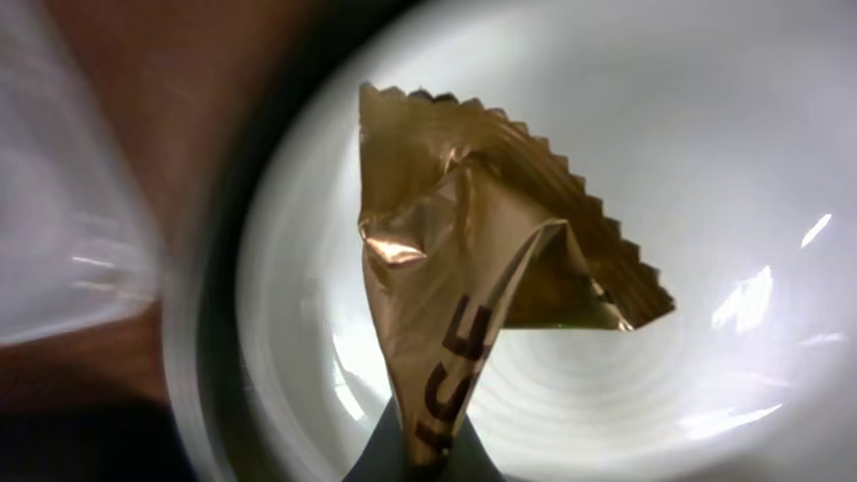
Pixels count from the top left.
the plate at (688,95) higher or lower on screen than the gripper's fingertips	higher
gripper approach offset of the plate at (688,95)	2.5 cm
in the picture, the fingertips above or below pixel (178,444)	above
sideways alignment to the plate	5.6 cm to the right
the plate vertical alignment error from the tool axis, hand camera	6.0 cm up
